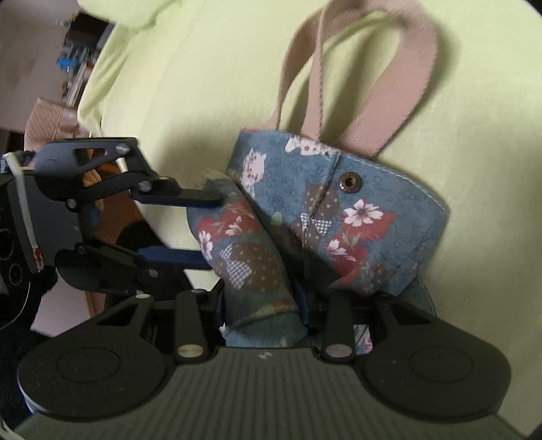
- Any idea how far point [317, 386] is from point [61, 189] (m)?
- Looks like 0.187 metres.
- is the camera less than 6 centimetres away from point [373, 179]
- no
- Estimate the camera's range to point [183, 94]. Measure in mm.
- Close to 371 millimetres.
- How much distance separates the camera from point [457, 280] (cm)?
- I'd say 10.7 centimetres.
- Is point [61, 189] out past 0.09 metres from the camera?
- yes
